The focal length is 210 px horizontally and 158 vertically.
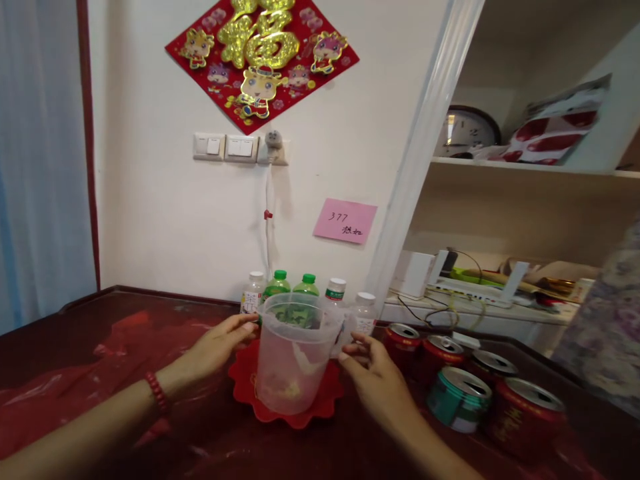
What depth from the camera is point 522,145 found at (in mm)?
829

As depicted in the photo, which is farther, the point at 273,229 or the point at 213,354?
the point at 273,229

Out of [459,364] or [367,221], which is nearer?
[459,364]

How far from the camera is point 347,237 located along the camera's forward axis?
2.003 feet

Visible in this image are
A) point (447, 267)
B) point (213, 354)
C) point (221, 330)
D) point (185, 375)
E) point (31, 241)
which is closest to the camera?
point (185, 375)

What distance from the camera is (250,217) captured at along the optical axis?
56.5 centimetres

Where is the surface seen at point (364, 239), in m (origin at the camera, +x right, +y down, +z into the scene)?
(0.114, -0.003, 0.621)

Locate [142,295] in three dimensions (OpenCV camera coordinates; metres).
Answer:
(-0.554, 0.233, 0.553)

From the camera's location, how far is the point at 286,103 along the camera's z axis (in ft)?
1.639

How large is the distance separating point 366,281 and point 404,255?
18.0 cm

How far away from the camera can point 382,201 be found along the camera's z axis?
60.7 cm

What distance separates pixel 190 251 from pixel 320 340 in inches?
19.76

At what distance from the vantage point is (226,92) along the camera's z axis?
47.5cm

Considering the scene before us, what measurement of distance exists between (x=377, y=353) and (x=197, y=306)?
0.515m

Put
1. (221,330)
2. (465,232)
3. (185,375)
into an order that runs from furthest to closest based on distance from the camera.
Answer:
(465,232) → (221,330) → (185,375)

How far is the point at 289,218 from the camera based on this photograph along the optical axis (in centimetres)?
57.7

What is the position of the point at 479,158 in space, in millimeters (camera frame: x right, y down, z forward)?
(374, -264, 613)

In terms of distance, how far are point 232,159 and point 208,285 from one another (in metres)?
0.493

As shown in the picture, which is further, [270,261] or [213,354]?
[270,261]

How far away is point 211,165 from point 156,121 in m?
0.204

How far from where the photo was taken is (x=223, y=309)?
583mm

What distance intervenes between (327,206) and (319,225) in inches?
2.79

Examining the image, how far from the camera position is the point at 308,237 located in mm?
596
